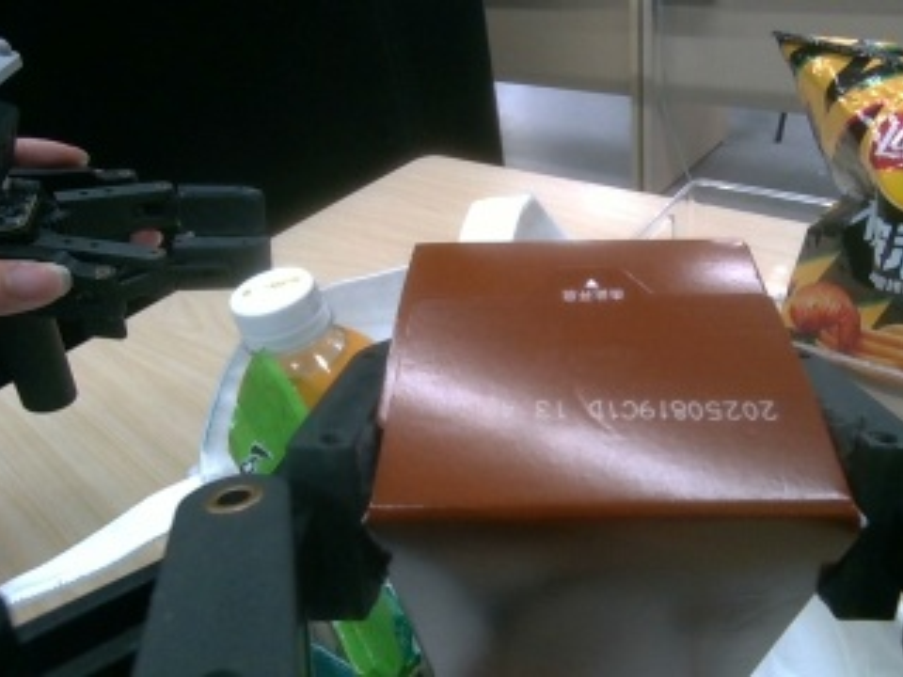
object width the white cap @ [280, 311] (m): 0.029
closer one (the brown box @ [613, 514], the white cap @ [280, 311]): brown box
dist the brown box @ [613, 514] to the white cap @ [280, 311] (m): 0.164
